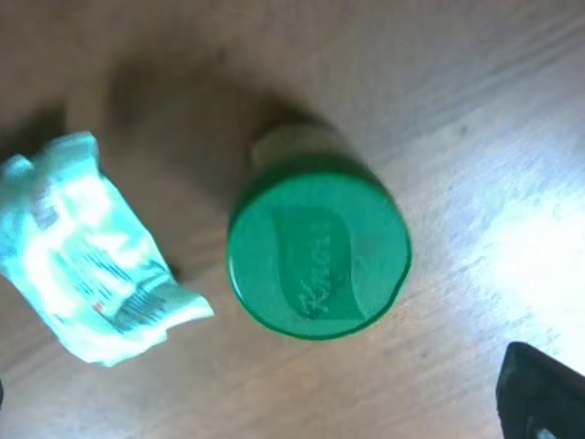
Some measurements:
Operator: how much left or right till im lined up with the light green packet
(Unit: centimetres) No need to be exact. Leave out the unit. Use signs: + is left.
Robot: 9
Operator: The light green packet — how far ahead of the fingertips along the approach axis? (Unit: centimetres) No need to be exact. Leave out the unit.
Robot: 13
